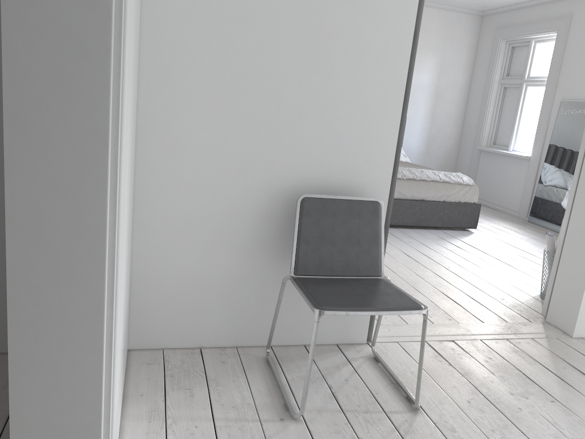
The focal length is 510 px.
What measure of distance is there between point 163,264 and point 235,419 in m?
0.76

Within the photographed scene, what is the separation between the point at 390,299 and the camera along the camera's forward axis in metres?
2.05

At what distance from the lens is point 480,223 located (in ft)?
19.9

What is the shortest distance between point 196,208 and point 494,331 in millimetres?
1903

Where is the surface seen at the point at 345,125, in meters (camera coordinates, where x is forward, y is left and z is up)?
(2.34, -0.25, 0.43)

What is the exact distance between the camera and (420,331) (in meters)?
2.86

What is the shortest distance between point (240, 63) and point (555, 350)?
2.29 meters

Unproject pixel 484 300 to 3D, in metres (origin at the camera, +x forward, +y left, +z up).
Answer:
(3.48, -1.32, -0.57)

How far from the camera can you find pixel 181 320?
2.37 meters

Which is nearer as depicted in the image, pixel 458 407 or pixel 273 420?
pixel 273 420

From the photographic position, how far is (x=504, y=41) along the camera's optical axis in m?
7.25

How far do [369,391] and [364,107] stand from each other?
1.28 meters

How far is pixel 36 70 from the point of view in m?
1.06

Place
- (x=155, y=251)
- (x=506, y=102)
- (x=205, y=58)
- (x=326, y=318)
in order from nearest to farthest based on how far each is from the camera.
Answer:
(x=205, y=58)
(x=155, y=251)
(x=326, y=318)
(x=506, y=102)

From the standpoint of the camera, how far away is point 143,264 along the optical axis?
7.42 feet

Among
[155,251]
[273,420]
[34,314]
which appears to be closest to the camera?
[34,314]

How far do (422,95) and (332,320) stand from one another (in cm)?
600

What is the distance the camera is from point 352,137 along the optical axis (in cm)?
236

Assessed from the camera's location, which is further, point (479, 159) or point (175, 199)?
point (479, 159)

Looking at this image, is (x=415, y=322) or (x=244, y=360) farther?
(x=415, y=322)

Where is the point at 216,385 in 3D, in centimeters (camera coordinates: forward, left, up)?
(213, 32, -71)

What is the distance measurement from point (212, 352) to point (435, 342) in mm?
1217

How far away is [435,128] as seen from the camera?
7.97 m
